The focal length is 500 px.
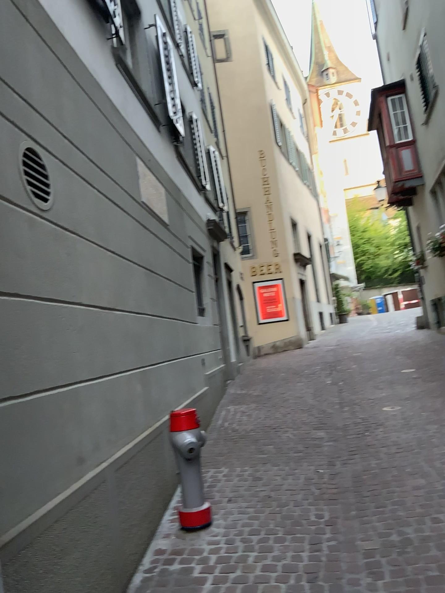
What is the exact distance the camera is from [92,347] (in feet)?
9.19

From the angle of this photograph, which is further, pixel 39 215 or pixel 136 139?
pixel 136 139

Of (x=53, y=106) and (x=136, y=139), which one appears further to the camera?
(x=136, y=139)

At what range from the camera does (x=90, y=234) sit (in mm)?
3078

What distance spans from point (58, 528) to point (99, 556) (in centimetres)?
49

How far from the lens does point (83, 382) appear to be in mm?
2584

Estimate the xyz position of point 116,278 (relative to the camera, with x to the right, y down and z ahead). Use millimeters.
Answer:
(-744, -117, 3434)

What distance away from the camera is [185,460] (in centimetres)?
331

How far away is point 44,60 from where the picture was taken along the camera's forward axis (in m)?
2.77

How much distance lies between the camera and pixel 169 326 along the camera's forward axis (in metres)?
4.87

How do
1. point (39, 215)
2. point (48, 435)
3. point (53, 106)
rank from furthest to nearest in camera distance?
point (53, 106) → point (39, 215) → point (48, 435)

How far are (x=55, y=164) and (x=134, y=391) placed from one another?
160 cm

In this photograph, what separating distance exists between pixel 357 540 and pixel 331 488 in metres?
0.81

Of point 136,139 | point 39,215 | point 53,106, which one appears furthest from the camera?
point 136,139

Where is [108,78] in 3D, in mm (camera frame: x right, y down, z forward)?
(-946, -1788, 4102)

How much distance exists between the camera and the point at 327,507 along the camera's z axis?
3371 millimetres

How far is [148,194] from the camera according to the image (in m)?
4.78

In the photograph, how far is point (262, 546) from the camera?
2.93m

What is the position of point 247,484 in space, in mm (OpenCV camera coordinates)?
(197, 1514, 3965)

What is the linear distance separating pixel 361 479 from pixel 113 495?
2027mm

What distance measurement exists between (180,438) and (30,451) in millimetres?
1442

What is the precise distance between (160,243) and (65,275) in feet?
7.87
